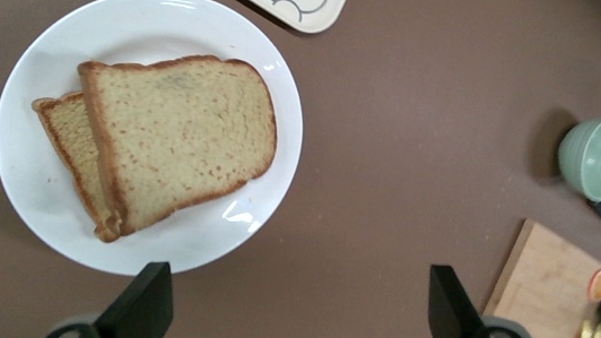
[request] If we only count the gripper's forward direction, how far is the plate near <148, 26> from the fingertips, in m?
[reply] 0.187
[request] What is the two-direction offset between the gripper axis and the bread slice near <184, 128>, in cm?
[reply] left by 9.8; up by 3.2
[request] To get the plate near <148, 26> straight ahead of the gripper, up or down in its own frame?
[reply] up
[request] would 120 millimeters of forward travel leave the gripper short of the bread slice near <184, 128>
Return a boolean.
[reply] True
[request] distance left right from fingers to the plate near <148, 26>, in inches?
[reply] left by 5.1
